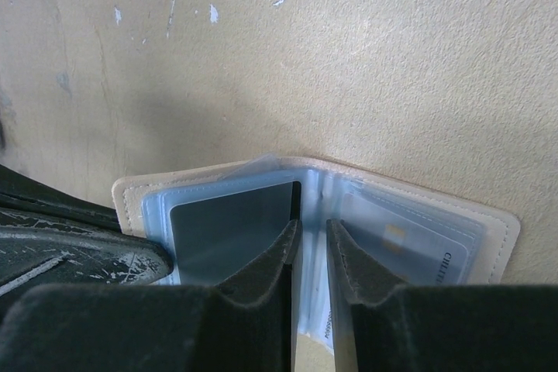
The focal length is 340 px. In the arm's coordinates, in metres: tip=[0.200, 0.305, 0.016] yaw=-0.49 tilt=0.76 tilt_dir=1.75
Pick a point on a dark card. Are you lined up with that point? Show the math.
Dark card: at (230, 225)
Where the gripper would land, going straight down: (318, 222)
Offset right in the image ≈ -0.023 m
Offset up in the image ≈ 0.005 m
Image right, in the arm's axes = (cos(yaw), sin(yaw)) = (cos(-0.49), sin(-0.49)) = (0.882, -0.471)
Image up, in the arm's axes = (-sin(yaw), cos(yaw)) = (0.471, 0.882)
Move = offset right × image right + offset up × image up = -0.023 × (0.882, -0.471) + 0.005 × (0.471, 0.882) = (-0.018, 0.015) m
Target = tip + move = (0.200, 0.305) + (-0.018, 0.015) = (0.182, 0.320) m
Distance to move = √((-0.018)² + 0.015²) = 0.023 m
Lined up (within 0.02 m)? 0.023 ≥ 0.02, so no
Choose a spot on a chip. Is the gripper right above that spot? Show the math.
Chip: at (394, 238)
Where the gripper would land, going straight down: (318, 222)
Offset right in the image ≈ 0.035 m
Offset up in the image ≈ 0.000 m
Image right, in the arm's axes = (cos(yaw), sin(yaw)) = (cos(-0.49), sin(-0.49)) = (0.882, -0.471)
Image up, in the arm's axes = (-sin(yaw), cos(yaw)) = (0.471, 0.882)
Move = offset right × image right + offset up × image up = 0.035 × (0.882, -0.471) + 0.000 × (0.471, 0.882) = (0.031, -0.016) m
Target = tip + move = (0.200, 0.305) + (0.031, -0.016) = (0.231, 0.289) m
Distance to move = √(0.031² + (-0.016)²) = 0.035 m
Lined up (within 0.02 m)? 0.035 ≥ 0.02, so no
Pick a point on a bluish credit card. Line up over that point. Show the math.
Bluish credit card: at (421, 235)
Where the gripper would land, going straight down: (318, 222)
Offset right in the image ≈ 0.046 m
Offset up in the image ≈ 0.003 m
Image right, in the arm's axes = (cos(yaw), sin(yaw)) = (cos(-0.49), sin(-0.49)) = (0.882, -0.471)
Image up, in the arm's axes = (-sin(yaw), cos(yaw)) = (0.471, 0.882)
Move = offset right × image right + offset up × image up = 0.046 × (0.882, -0.471) + 0.003 × (0.471, 0.882) = (0.042, -0.019) m
Target = tip + move = (0.200, 0.305) + (0.042, -0.019) = (0.242, 0.286) m
Distance to move = √(0.042² + (-0.019)²) = 0.046 m
Already lined up (within 0.02 m)? 0.046 ≥ 0.02, so no
